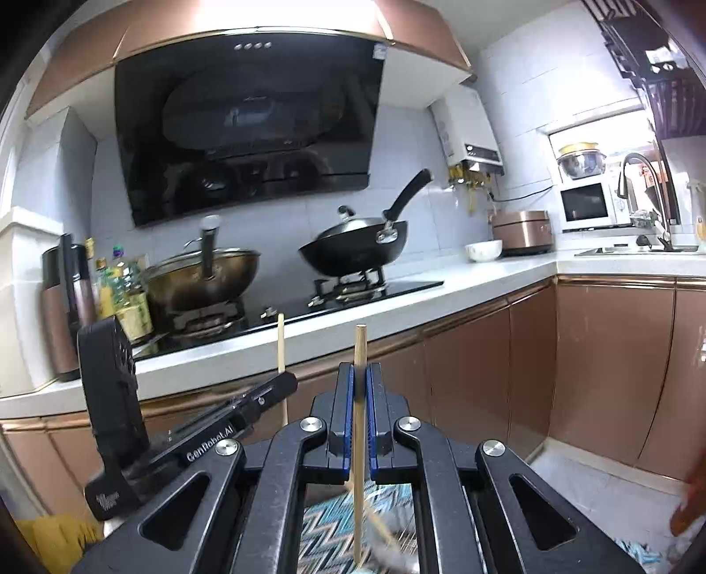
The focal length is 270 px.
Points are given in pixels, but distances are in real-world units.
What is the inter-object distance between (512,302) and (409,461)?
0.69 m

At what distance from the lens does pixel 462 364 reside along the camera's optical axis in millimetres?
562

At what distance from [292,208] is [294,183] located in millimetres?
100

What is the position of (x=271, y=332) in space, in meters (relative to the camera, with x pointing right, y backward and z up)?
(-0.150, -0.451, -0.055)

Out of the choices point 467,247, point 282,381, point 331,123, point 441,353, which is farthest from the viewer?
point 467,247

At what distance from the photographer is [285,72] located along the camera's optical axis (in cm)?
55.1

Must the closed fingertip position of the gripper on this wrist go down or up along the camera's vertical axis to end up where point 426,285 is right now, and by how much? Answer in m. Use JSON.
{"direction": "up", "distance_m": 0.073}

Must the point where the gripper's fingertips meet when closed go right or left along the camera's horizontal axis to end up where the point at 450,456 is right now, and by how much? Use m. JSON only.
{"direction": "right", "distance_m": 0.024}

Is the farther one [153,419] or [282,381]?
[153,419]

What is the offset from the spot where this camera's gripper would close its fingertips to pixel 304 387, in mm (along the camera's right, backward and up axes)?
(-89, -290, -103)

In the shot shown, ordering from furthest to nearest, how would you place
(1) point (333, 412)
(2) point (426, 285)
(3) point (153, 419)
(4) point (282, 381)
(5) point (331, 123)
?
(5) point (331, 123)
(2) point (426, 285)
(3) point (153, 419)
(4) point (282, 381)
(1) point (333, 412)

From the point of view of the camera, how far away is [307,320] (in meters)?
0.50

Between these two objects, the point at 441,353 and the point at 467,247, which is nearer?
the point at 441,353

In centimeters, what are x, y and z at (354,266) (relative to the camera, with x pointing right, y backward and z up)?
(-1.2, -70.9, 8.9)

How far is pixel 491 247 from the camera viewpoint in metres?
1.10

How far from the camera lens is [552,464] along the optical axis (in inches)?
29.71

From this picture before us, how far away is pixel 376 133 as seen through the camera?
1.09 meters

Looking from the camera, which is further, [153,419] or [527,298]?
[527,298]

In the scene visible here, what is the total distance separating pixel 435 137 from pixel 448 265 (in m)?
0.70

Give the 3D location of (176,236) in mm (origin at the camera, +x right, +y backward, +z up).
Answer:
(-648, -793, 229)

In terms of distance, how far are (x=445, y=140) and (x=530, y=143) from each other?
51.6 centimetres

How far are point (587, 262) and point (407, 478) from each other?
0.90 metres

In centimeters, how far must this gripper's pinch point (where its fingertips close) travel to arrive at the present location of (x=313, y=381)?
31.9

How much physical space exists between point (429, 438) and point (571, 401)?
1064 millimetres

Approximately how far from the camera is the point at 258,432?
38.8cm

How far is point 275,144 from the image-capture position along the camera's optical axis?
0.71 metres

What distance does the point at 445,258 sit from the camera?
124.4 centimetres
